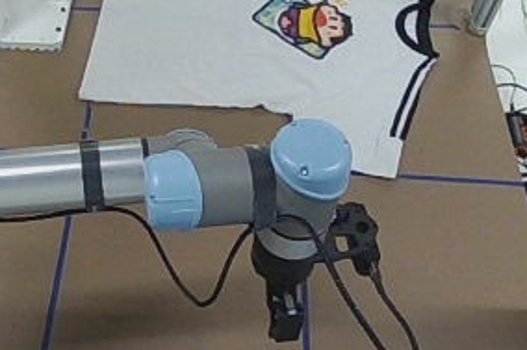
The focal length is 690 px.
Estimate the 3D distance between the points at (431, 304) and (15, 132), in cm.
78.8
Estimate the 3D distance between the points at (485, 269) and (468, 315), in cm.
9.3
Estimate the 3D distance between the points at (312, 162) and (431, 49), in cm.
93.0
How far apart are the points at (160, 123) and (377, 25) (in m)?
0.534
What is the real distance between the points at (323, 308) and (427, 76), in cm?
56.9
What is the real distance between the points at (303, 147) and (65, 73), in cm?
84.2
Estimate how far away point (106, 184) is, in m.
0.750
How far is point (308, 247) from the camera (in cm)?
71.3
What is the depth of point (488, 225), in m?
1.178
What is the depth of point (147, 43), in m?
1.425
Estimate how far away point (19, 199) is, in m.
0.743
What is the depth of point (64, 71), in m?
1.386
